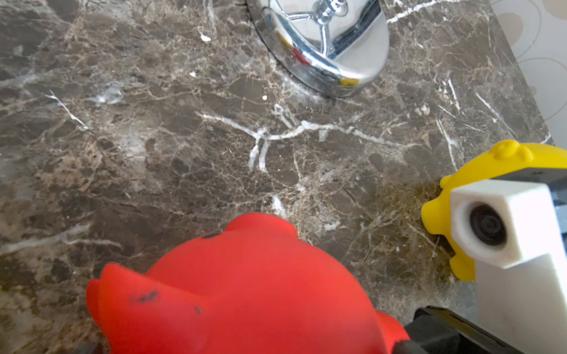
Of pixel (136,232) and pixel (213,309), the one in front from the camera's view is pixel (213,309).
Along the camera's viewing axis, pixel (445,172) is 33.1 cm out.
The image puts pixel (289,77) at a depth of 24.7 cm.
